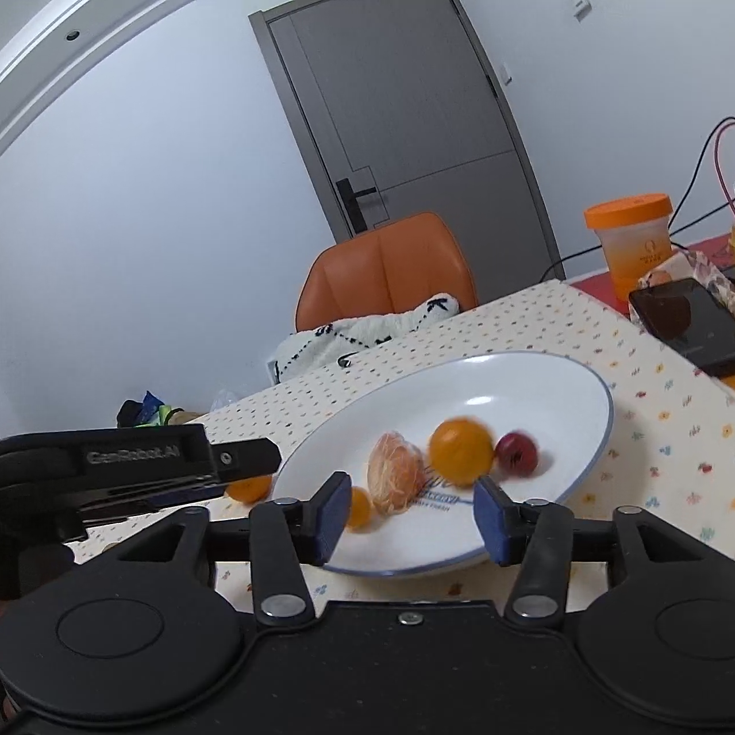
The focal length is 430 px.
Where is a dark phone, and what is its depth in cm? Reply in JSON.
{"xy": [677, 312], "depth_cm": 31.1}
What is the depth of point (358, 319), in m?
0.968
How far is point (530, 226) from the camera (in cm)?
171.6
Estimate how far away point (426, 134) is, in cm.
155.5
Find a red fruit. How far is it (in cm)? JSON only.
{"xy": [514, 452], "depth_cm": 22.6}
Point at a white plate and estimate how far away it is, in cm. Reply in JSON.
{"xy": [553, 397], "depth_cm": 26.1}
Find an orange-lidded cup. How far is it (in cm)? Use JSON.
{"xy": [632, 226], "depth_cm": 37.3}
